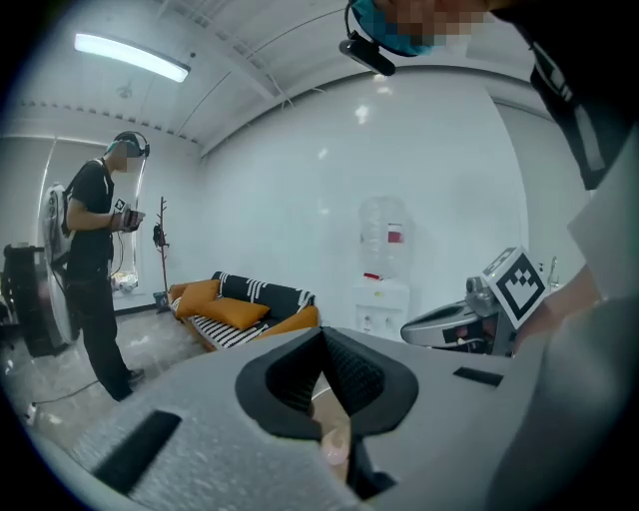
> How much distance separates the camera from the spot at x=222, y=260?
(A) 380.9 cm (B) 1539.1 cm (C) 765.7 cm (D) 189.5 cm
D
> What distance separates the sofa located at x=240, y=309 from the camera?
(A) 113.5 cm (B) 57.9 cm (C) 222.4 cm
A
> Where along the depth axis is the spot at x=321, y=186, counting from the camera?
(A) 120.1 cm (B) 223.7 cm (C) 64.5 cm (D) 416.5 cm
A
